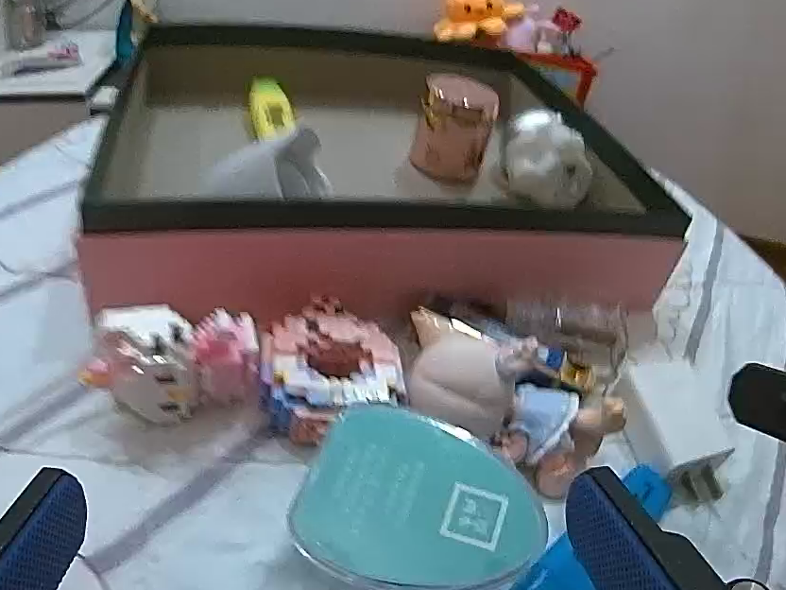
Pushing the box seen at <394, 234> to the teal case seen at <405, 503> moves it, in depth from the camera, closer
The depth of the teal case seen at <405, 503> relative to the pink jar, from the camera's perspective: closer.
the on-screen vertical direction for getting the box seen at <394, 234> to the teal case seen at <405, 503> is down
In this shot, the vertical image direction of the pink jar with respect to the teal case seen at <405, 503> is up.
